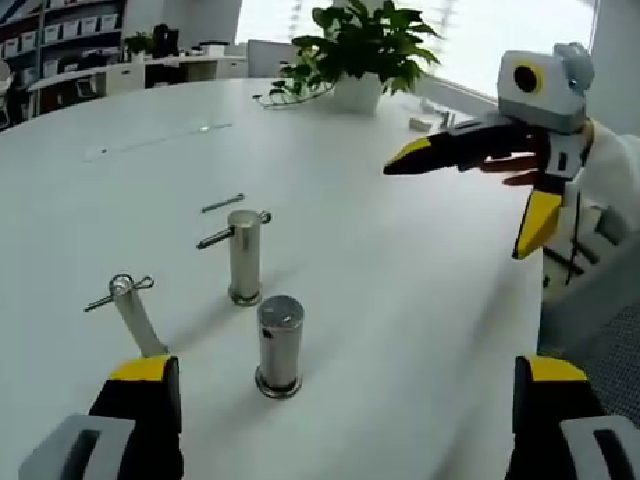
1. From where the camera sits, does point (x=297, y=466) lie nearer than point (x=433, y=267)?
Yes
2. In terms of distance to the camera, which is greater: point (x=252, y=383) or point (x=206, y=80)?
Point (x=206, y=80)
3. Of point (x=130, y=139) and point (x=400, y=444), which one is farther from the camera?
Point (x=130, y=139)
4. Next, the distance between point (x=400, y=444) and point (x=252, y=383). Give it in cm. Round it. Spell it out.
Nine centimetres
5. Can you tell if point (x=427, y=213) is more than 70 centimetres away from the camera?
No
